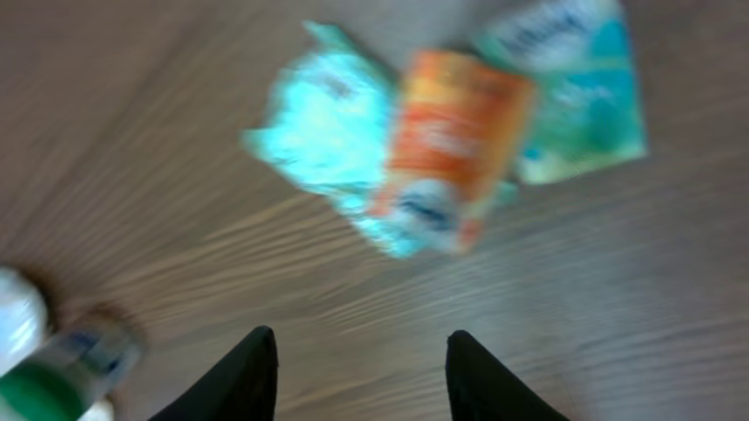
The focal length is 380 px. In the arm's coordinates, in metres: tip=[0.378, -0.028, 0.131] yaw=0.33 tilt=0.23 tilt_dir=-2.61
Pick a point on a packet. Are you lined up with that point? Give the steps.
Packet: at (466, 101)
Going straight down, the gripper lands at: (413, 204)
Gap right in the picture ≈ 0.018 m
Gap up in the picture ≈ 0.043 m
Picture right, in the arm's axes = (cos(yaw), sin(yaw)) = (cos(0.33), sin(0.33)) = (0.946, 0.324)
Picture up, in the arm's axes = (-sin(yaw), cos(yaw)) = (-0.324, 0.946)
Move = gap right × picture right + gap up × picture up = 0.018 × (0.946, 0.324) + 0.043 × (-0.324, 0.946) = (0.003, 0.047) m
Goal = tip + move = (0.378, -0.028) + (0.003, 0.047) = (0.381, 0.019) m
Length of the move = √(0.003² + 0.047²) = 0.047 m
Lined up (within 0.02 m)? 0.047 ≥ 0.02, so no
